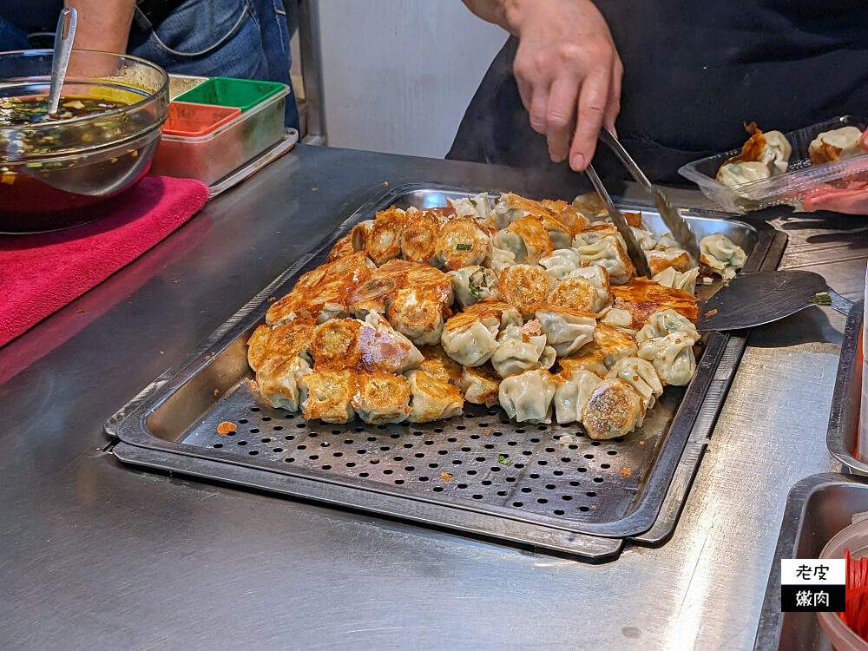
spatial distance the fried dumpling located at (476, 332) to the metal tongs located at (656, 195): 0.273 m
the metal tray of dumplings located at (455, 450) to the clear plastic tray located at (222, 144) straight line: 0.520 m
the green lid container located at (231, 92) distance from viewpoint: 1.436 m
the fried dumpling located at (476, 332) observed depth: 1.026 m
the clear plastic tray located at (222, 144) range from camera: 1.355 m
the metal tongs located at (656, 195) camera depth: 1.202 m
